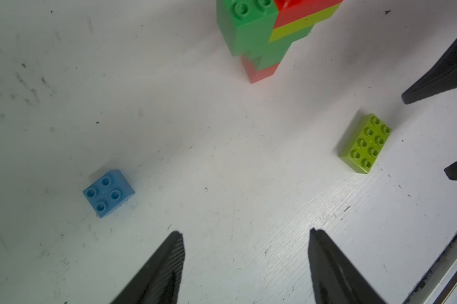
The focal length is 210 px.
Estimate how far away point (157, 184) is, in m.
0.238
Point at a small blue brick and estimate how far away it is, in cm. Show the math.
Location: (109, 192)
Opposite edges: (98, 179), (118, 205)
Apparent span = √((118 − 98)² + (205 − 179)²) = 33 px
Real span ≈ 3.2 cm
Depth = focal length × real span ÷ apparent span = 210 × 3.2 ÷ 33 = 20.4 cm
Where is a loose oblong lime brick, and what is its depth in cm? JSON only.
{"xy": [364, 145], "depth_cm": 25.7}
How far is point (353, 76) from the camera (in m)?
0.293
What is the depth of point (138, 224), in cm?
22.9
